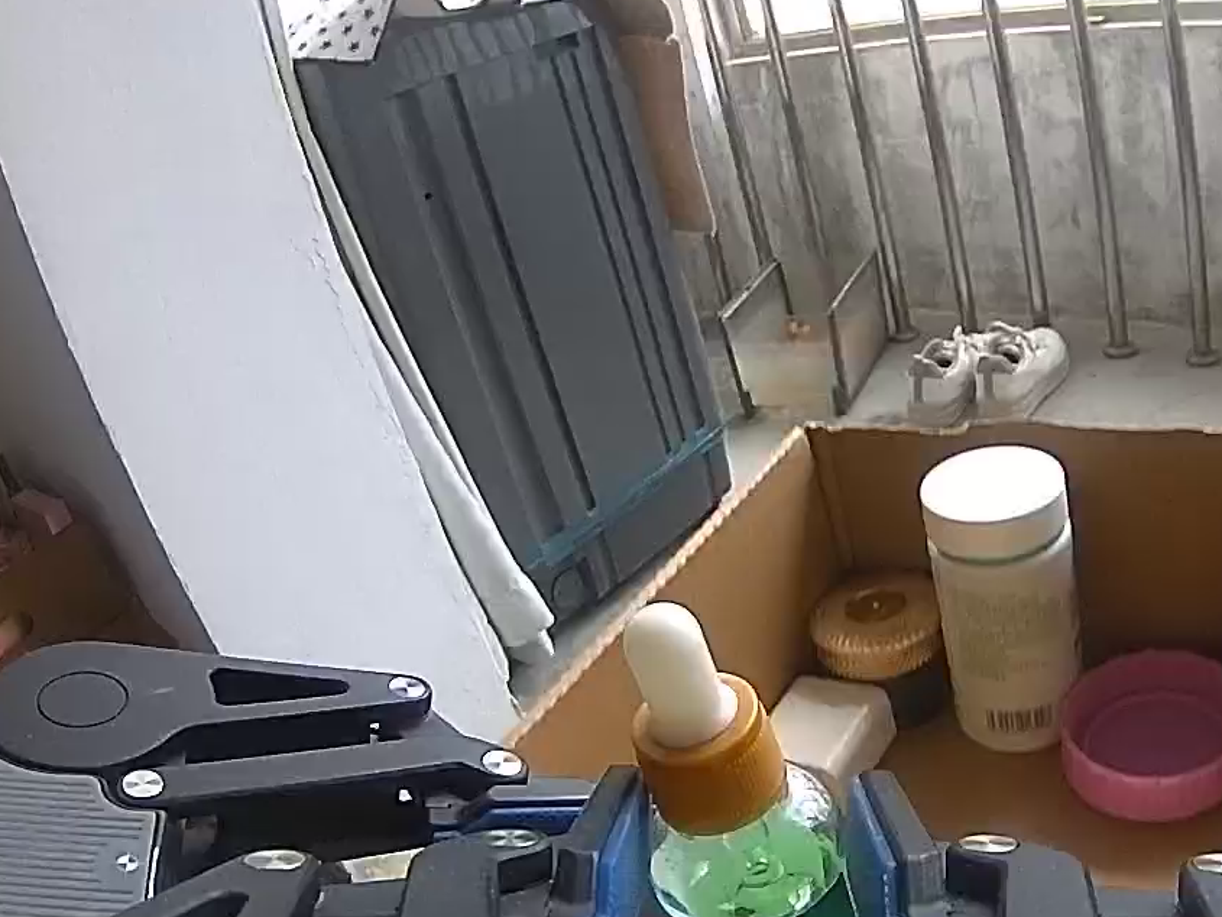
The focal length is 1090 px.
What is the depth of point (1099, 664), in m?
0.402
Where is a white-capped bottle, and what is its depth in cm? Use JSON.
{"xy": [995, 605], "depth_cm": 37.3}
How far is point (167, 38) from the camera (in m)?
0.769
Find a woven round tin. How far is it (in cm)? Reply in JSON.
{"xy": [871, 624], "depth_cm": 43.2}
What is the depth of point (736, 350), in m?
1.890
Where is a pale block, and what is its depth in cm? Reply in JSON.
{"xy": [832, 728], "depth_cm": 40.6}
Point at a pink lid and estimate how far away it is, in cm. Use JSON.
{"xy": [1157, 735], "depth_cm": 38.6}
